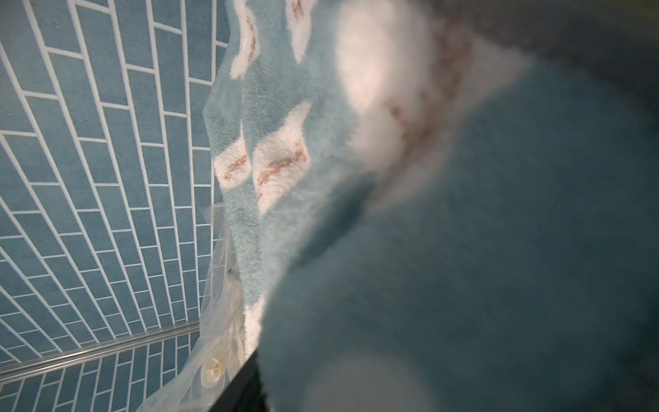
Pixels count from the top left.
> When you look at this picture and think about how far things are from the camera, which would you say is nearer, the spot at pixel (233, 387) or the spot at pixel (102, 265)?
The spot at pixel (233, 387).
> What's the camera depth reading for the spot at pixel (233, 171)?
~21.1 cm.
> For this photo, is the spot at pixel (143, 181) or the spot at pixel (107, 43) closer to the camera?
The spot at pixel (107, 43).
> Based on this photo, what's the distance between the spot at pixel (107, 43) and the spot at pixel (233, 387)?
~47.5 cm.
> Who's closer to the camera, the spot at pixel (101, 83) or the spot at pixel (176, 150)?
The spot at pixel (101, 83).
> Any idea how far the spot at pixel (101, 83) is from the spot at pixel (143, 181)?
~17.7 cm.
